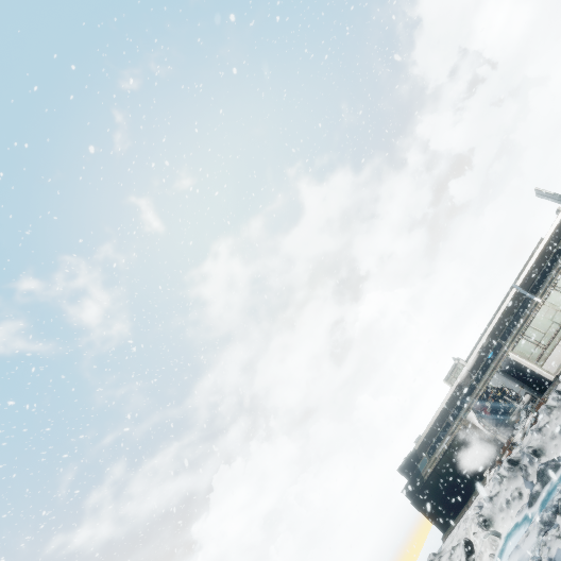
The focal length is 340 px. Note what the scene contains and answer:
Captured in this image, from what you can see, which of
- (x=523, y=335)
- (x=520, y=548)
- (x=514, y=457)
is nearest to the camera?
(x=520, y=548)

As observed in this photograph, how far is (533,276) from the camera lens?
75.2 feet

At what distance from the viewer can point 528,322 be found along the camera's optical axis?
21423mm

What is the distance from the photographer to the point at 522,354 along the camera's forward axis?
71.3 feet

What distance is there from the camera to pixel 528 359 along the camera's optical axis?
2153 centimetres

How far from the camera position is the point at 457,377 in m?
28.0

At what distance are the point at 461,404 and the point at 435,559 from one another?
12100 millimetres

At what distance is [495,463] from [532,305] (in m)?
10.7

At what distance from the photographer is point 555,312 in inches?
809

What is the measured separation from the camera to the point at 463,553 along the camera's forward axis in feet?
63.1

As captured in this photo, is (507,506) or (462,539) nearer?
(507,506)

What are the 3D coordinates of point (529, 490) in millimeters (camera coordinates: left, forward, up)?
(-12735, 17287, -10581)

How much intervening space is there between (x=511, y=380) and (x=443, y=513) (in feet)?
37.4

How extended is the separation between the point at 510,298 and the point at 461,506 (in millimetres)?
15305

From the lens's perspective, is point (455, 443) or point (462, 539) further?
point (455, 443)

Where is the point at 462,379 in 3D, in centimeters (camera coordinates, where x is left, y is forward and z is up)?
(-1443, 2650, -770)

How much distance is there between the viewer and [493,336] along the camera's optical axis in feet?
81.4

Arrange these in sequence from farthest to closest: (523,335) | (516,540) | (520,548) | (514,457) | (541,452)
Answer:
(523,335)
(514,457)
(541,452)
(516,540)
(520,548)

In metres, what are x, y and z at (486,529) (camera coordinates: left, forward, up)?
(-11.26, 18.68, -13.45)

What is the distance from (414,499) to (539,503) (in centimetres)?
1280

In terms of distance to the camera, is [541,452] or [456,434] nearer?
[541,452]

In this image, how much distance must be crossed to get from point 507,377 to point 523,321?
3867 millimetres

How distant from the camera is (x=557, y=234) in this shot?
22.2m
